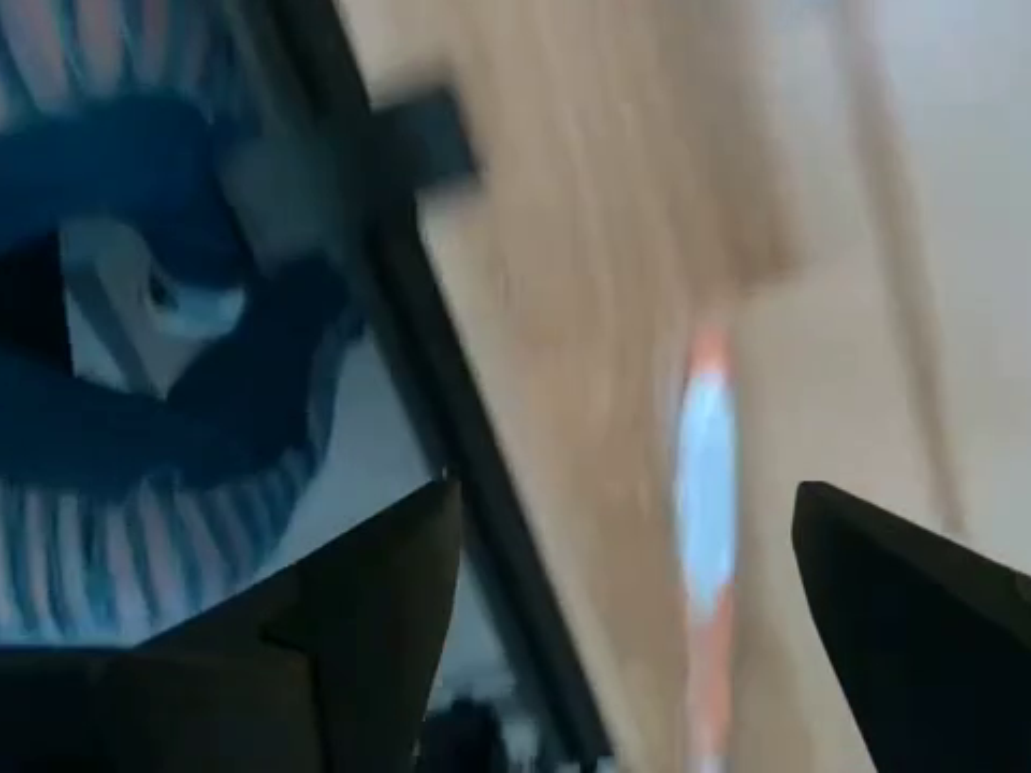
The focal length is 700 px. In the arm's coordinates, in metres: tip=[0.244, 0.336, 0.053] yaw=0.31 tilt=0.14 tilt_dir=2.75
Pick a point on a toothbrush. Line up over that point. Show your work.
Toothbrush: pixel (703, 475)
Spot straight below the gripper: (635, 396)
Offset right in the picture ≈ 0.018 m
Offset up in the picture ≈ -0.020 m
Picture right, in the arm's axes = (cos(yaw), sin(yaw)) = (cos(0.31), sin(0.31)) = (0.952, 0.305)
Picture up, in the arm's axes = (-sin(yaw), cos(yaw)) = (-0.305, 0.952)
Move = offset right · picture right + offset up · picture up = 0.018 · (0.952, 0.305) + (-0.020) · (-0.305, 0.952) = (0.023, -0.014) m
Goal = tip + move = (0.244, 0.336) + (0.023, -0.014) = (0.267, 0.322) m
Distance to move = √(0.023² + (-0.014)²) = 0.027 m
Lined up before the move (within 0.02 m)? 0.027 ≥ 0.02, so no
